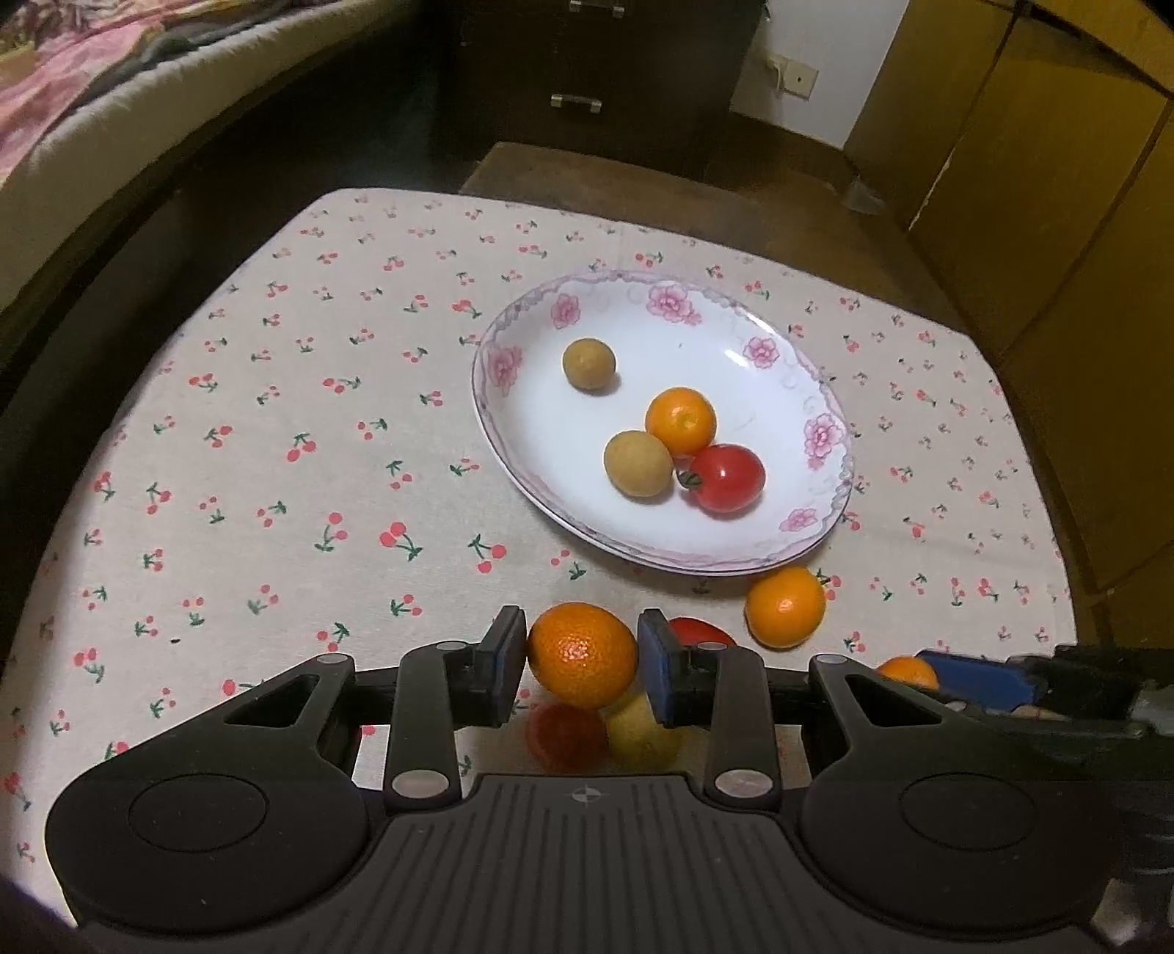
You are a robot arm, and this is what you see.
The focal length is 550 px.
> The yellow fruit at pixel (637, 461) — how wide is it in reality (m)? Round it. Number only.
0.03
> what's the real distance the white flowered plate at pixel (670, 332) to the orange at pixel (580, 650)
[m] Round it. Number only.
0.22
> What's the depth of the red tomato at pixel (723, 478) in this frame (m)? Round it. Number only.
0.23
